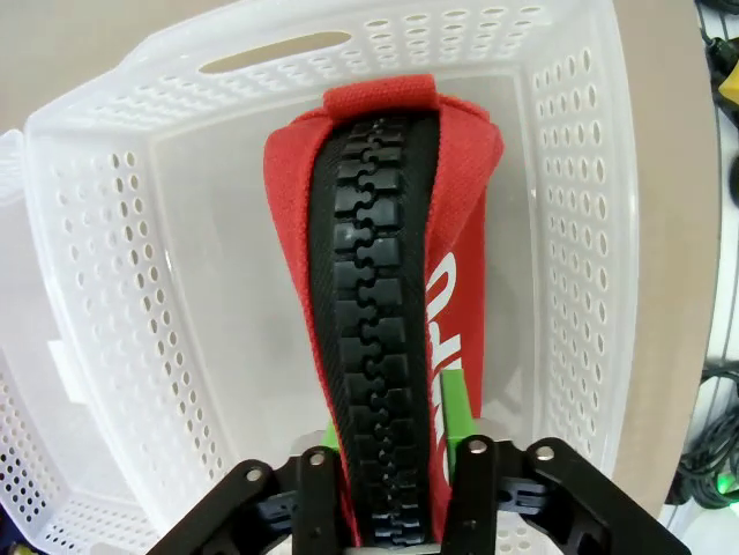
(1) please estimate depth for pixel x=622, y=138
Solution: 10.0 cm
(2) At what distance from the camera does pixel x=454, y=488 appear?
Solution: 8.6 cm
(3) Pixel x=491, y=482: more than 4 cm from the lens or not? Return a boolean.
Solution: true
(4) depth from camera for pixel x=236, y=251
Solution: 20.0 cm
